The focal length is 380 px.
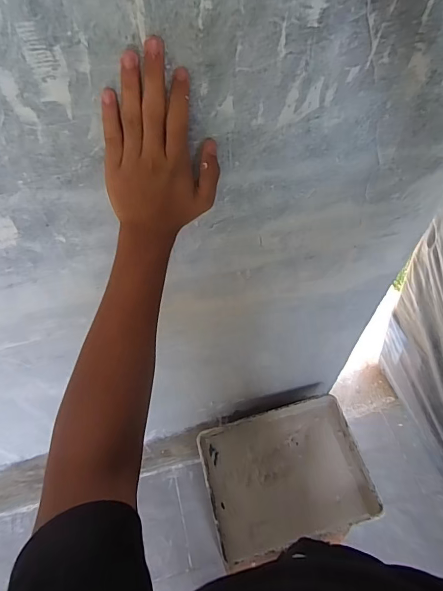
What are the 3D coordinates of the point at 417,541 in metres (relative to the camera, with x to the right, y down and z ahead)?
(0.586, 0.737, 1.141)

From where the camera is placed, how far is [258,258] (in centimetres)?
51.3

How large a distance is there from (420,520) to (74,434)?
4.215ft

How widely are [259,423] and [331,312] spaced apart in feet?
1.255

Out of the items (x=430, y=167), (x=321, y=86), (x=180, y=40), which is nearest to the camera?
(x=180, y=40)

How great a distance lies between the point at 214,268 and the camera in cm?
50.7

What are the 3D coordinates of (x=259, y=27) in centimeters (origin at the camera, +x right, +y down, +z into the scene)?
(2.9, -20.7, 29.4)

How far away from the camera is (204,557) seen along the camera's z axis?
3.848 feet

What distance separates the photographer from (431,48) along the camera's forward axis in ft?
1.104

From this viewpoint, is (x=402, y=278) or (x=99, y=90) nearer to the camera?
(x=99, y=90)

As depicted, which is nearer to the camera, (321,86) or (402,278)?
(321,86)

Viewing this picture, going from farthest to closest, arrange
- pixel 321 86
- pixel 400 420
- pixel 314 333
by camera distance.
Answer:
1. pixel 400 420
2. pixel 314 333
3. pixel 321 86

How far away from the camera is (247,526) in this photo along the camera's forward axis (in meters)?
0.823

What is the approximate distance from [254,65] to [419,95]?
0.175m

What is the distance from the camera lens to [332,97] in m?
0.354

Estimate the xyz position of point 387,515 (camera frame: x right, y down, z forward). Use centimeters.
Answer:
(52.6, 69.5, 120.6)

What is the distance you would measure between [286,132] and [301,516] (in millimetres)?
805

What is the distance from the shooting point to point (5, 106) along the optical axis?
0.295 metres

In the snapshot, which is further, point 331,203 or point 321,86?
point 331,203

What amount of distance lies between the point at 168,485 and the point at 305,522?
0.590 m

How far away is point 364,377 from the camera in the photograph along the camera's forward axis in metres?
1.493

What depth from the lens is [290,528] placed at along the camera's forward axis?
0.828 m
